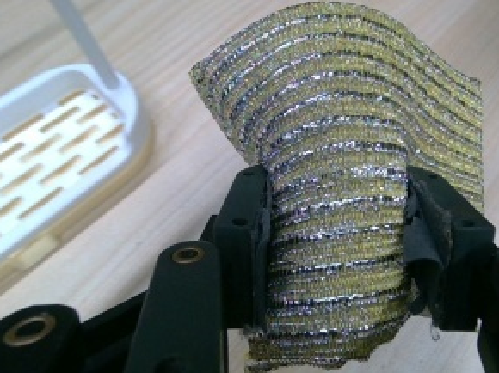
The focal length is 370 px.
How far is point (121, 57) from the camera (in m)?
0.229
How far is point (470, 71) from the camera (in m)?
0.242
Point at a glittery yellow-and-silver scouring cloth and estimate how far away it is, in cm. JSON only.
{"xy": [341, 105], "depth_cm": 9.1}
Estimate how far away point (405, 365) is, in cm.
16.7
